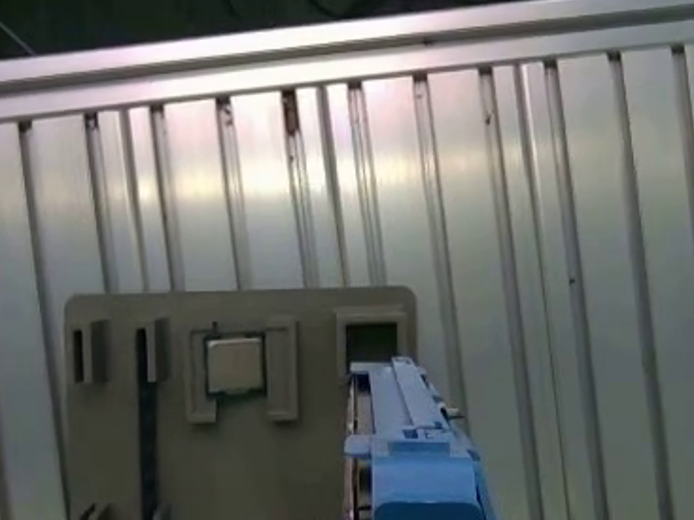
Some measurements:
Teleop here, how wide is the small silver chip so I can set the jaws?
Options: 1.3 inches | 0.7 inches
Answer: 1.3 inches
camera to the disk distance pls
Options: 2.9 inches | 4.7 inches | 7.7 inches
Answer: 4.7 inches
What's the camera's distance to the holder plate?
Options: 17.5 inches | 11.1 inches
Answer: 17.5 inches
